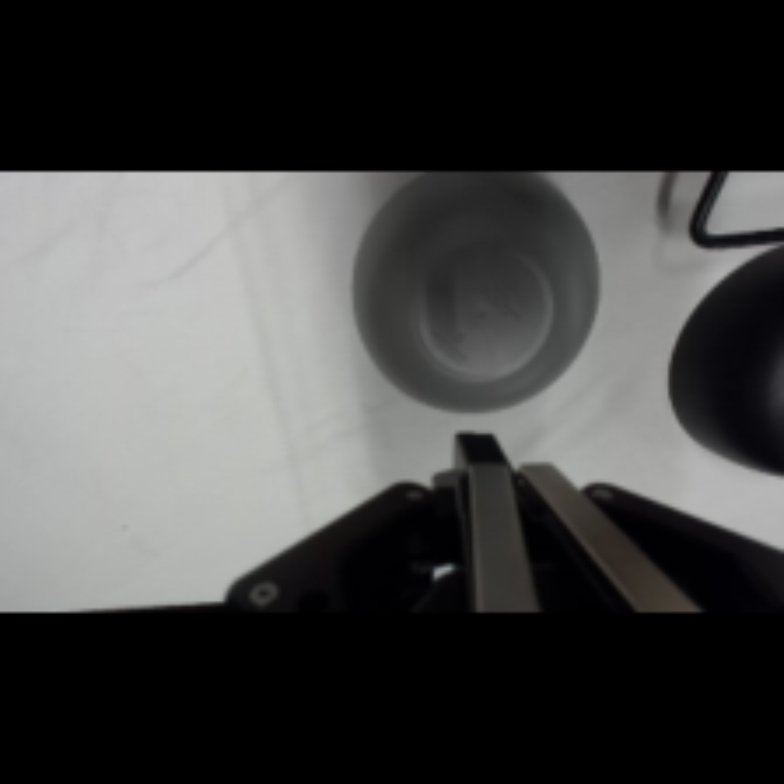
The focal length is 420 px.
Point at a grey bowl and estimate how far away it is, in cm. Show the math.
Pixel: (474, 292)
Edge pixels: (355, 292), (596, 292)
Apparent size = 596 - 355 = 241 px
Actual size ≈ 15.6 cm
Depth = focal length · actual size / apparent size = 420 · 15.6 / 241 = 27.2 cm
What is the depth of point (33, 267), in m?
0.32
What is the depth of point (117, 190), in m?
0.30
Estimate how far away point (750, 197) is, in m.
0.28
